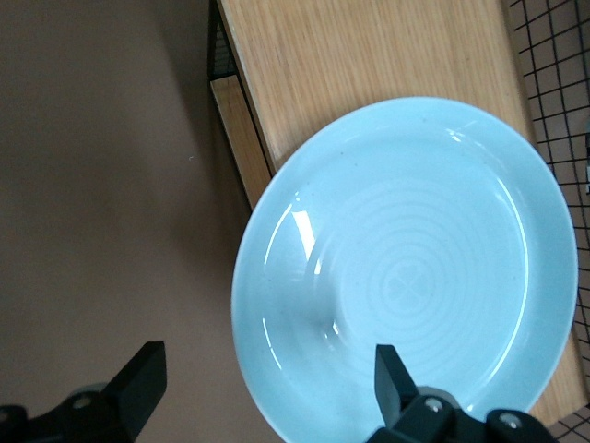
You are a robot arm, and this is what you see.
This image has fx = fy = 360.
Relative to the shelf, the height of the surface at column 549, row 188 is 0.9 inches.
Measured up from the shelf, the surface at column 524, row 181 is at 0.7 inches.
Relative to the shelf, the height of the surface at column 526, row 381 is 0.8 inches.
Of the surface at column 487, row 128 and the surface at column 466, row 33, the surface at column 466, row 33 is lower.
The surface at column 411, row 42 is 0.0 inches above the shelf.
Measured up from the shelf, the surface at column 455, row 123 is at 0.7 inches.
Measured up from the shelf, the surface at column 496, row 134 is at 0.8 inches.
